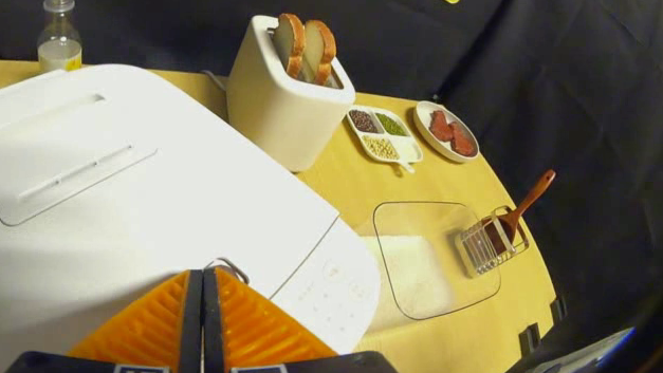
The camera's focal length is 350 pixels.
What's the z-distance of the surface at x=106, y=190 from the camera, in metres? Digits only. 0.149
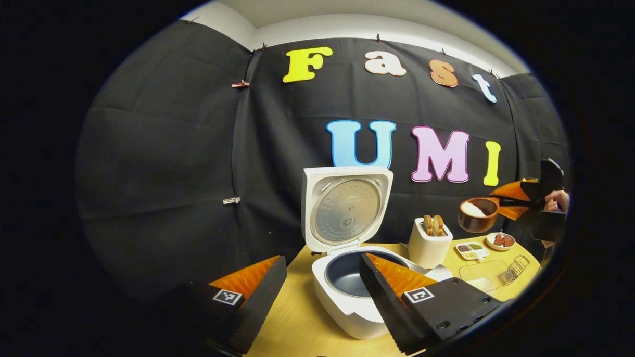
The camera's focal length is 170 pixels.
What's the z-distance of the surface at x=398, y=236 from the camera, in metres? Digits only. 0.749
